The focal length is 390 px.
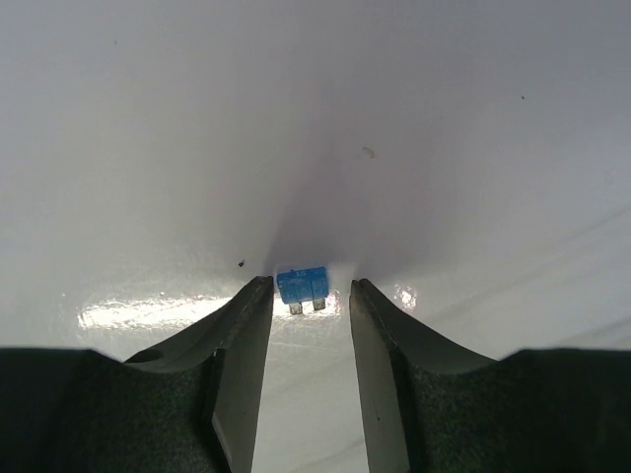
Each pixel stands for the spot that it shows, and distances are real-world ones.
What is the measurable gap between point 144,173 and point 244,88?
0.148 feet

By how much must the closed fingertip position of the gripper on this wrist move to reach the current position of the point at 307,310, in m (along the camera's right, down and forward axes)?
(0.001, 0.011, 0.009)

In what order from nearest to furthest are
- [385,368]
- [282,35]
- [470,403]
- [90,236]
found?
[470,403]
[385,368]
[282,35]
[90,236]

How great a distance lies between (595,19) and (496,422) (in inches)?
5.37

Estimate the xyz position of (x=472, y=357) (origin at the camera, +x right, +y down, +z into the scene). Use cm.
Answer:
(3.0, 2.3, 7.4)

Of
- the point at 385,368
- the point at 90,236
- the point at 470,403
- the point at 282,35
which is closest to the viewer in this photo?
the point at 470,403

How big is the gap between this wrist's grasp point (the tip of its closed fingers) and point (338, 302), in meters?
0.017

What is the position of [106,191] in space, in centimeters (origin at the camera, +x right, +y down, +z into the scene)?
(-7.4, -1.7, 13.4)

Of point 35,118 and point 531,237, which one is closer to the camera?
point 35,118

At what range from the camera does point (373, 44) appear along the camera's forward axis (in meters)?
0.119

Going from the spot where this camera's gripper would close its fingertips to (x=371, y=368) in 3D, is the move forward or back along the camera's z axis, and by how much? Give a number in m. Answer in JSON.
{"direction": "back", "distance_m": 0.052}

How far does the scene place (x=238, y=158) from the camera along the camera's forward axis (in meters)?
0.131

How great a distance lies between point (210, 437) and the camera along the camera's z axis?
0.213 feet

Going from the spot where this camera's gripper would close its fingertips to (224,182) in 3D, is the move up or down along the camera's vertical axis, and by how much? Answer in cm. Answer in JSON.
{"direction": "up", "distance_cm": 3.8}

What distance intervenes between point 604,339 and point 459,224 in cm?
9.4

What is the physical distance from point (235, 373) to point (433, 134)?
0.099 metres

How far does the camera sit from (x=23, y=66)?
11.7cm

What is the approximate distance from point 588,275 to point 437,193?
76 mm

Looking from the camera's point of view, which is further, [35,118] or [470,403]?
[35,118]

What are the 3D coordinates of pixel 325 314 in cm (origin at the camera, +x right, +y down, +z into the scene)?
(0.3, 3.1, 15.9)

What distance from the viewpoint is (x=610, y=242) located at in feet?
0.498

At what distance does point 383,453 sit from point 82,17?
0.468 ft

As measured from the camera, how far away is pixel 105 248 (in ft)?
0.468

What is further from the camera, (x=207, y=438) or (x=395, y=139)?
(x=395, y=139)

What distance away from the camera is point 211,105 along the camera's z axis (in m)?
0.124

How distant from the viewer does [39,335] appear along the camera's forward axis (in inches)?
6.16

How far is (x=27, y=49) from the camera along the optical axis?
115mm
